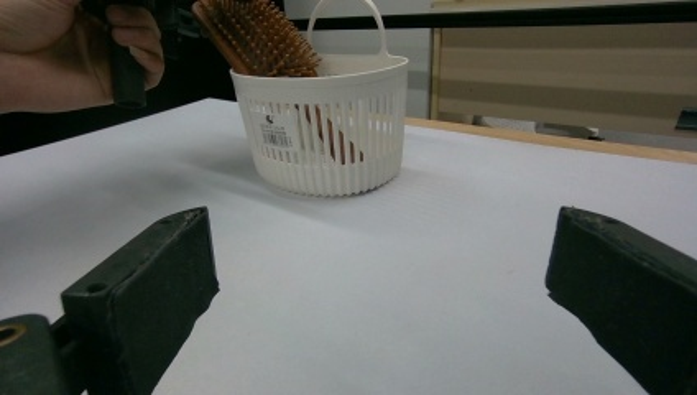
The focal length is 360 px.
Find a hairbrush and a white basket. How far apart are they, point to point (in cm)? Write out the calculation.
Hairbrush: at (262, 45), depth: about 31.9 cm
White basket: at (326, 119), depth: about 27.1 cm
Offset in the image plane: about 9.8 cm
Depth offset = 31.9 - 27.1 = 4.8 cm
Straight-line distance = sqrt(offset in the image plane^2 + depth offset^2) = sqrt(9.8^2 + 4.8^2) = 10.9 cm
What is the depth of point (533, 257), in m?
0.224
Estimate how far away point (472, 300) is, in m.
0.196
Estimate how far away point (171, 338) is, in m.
0.076
